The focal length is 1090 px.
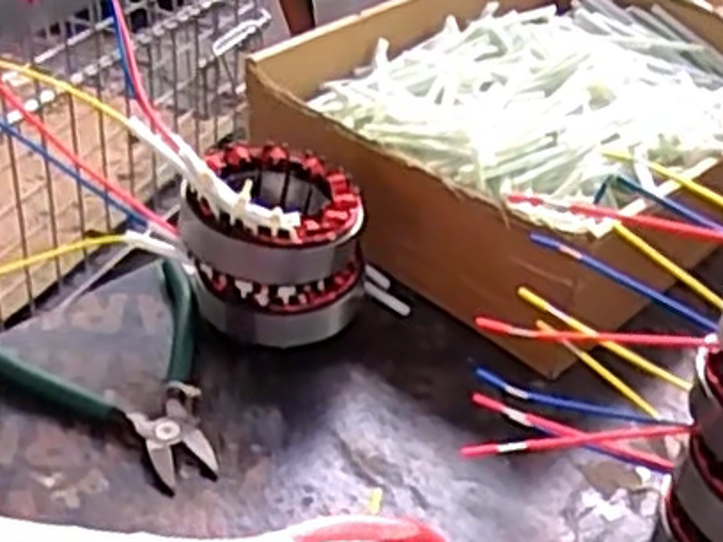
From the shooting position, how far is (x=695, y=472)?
42.7 centimetres

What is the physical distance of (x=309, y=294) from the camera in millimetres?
541

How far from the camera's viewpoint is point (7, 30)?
3.796 ft

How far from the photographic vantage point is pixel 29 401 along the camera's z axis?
529mm

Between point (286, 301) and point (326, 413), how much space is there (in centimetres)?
5.8

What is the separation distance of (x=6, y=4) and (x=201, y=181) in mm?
698

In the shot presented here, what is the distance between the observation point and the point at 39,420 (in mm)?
520

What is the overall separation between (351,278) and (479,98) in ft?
0.505

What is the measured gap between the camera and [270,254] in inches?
20.24

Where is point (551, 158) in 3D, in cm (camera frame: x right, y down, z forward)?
(10.4, -6.1, 58.5)

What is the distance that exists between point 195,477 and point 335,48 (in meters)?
0.289

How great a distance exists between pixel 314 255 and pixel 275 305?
3.7 cm

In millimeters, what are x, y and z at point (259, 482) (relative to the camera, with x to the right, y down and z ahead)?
(-45, 96, 499)

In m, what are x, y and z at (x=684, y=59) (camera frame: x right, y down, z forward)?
(0.223, -0.146, 0.736)

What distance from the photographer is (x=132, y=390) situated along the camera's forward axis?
54.2 cm

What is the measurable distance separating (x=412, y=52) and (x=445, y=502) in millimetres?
308

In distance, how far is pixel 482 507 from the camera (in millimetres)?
493

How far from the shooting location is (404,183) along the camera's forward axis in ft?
1.849
